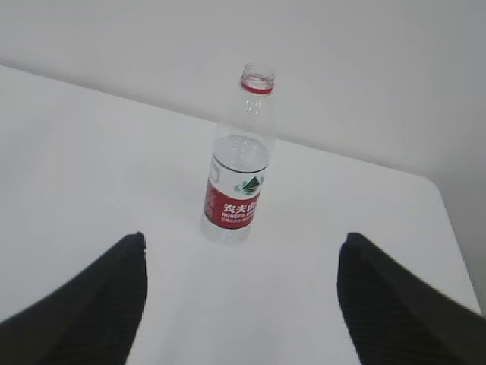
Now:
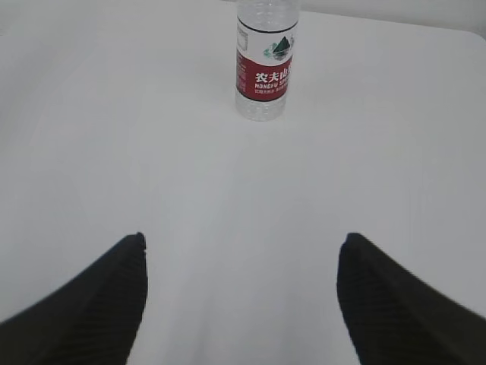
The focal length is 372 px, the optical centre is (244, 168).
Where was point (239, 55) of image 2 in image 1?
[210, 185]
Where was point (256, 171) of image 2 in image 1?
[213, 304]
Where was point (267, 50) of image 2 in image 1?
[237, 186]
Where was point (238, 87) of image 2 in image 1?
[206, 212]
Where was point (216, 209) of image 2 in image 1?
[165, 348]
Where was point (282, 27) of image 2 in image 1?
[253, 169]
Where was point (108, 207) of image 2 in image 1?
hidden
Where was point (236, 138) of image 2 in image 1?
[197, 263]
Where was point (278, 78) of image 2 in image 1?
[245, 210]
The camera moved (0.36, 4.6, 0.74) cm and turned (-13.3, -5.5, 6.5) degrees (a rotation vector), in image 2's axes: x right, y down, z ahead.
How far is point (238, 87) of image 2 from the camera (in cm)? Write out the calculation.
Same point in image 1: (206, 212)
Lens distortion: small
Corrected for the turn = (206, 212) rotated by (13.3, 5.5, -6.5) degrees = (242, 127)
Disparity in y = 127 - 87 = 40 px
Pixels from centre = 127 - 168 = -41 px
Depth = (focal length * move down - pixels from centre * move ahead) / disparity = (372 * 4.6 - (-41) * 0.74) / 40 = (1711.2 - (-30.34)) / 40 = 1741.54 / 40 = 43.5 cm
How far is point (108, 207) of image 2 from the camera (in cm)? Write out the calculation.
Same point in image 1: hidden, so can't triangulate
Depth by eye ≈ 37.9 cm
